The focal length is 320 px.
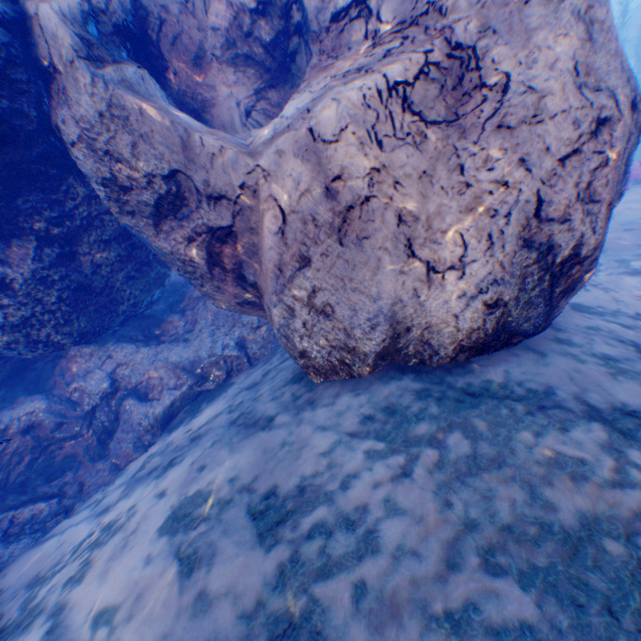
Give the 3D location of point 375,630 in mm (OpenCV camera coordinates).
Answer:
(283, 1607, 1661)

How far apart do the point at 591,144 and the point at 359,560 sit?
155 inches

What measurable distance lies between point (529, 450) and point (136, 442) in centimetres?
563

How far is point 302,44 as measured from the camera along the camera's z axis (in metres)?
4.41

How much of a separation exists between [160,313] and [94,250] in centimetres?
216

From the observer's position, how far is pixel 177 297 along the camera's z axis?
691 cm

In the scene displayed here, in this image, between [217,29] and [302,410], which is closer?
[302,410]

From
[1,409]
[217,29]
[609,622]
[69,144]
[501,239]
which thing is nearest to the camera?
[609,622]

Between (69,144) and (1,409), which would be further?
(1,409)

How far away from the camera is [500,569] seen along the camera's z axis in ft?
5.88

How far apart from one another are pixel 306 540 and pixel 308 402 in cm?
128

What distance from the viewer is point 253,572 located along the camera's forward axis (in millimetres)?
2027

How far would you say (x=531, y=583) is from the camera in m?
1.72

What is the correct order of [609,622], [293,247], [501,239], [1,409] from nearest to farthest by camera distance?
[609,622] < [501,239] < [293,247] < [1,409]

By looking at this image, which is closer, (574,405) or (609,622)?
(609,622)

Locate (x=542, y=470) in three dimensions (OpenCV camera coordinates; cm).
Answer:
(156, 105, 225)

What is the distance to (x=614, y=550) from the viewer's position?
1.81 m

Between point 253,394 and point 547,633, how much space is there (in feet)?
11.0

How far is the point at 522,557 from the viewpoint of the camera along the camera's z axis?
183 centimetres

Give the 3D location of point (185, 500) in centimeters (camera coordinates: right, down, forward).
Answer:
(-117, 156, 277)

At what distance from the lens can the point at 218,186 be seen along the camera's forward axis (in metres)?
3.77

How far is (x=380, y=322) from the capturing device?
321 centimetres

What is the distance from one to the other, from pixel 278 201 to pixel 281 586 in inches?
128
